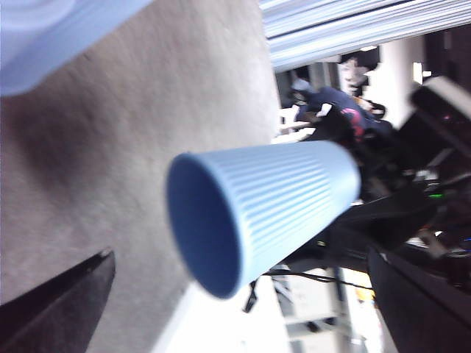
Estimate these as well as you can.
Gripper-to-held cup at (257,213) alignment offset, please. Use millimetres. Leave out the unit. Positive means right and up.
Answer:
[6, 7]
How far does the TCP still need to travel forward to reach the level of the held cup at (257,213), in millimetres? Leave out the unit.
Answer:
22
